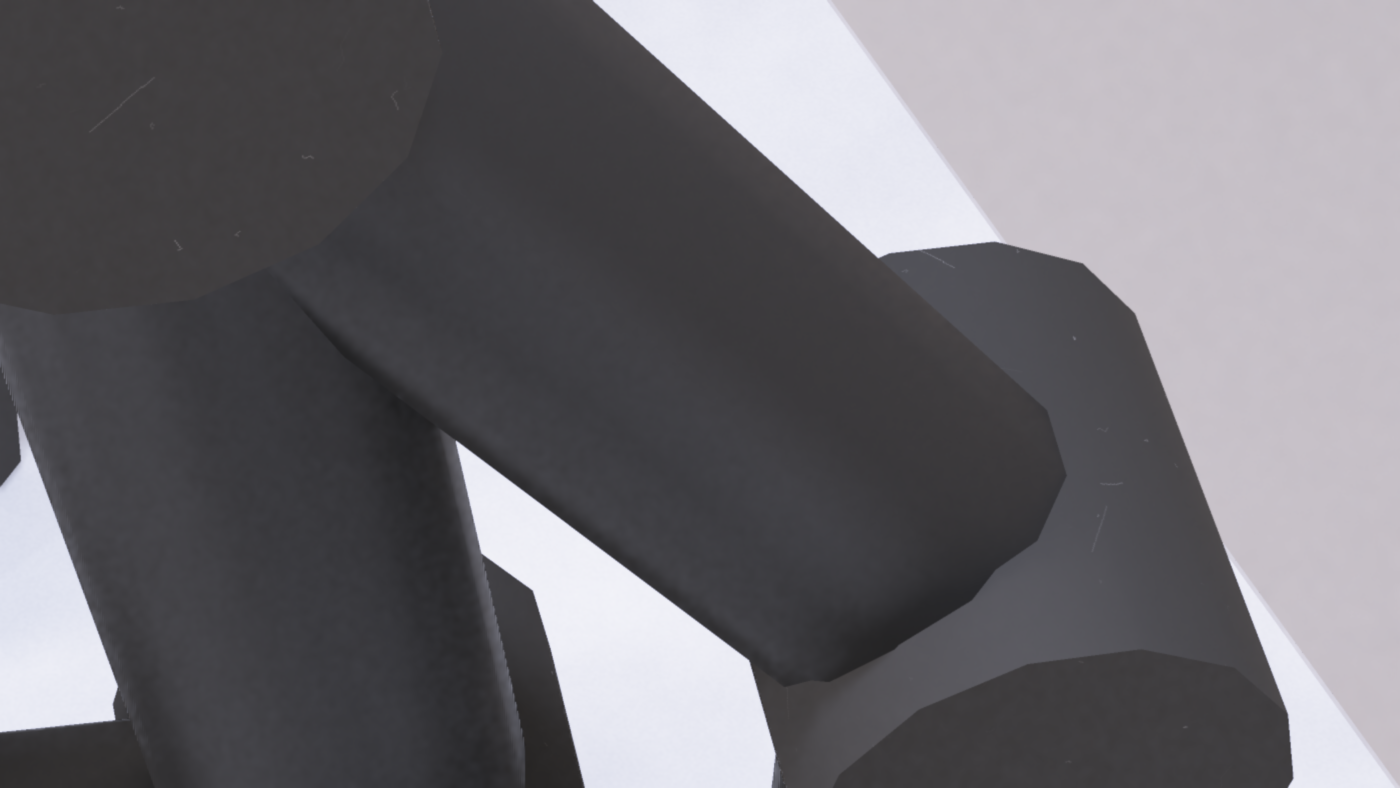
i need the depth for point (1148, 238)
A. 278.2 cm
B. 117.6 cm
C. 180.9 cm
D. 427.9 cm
C
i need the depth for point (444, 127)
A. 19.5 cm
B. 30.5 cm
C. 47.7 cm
C
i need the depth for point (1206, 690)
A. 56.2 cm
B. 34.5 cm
A
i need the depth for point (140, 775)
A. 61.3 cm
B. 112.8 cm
A
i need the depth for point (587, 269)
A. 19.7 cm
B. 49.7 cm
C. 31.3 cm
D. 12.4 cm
B
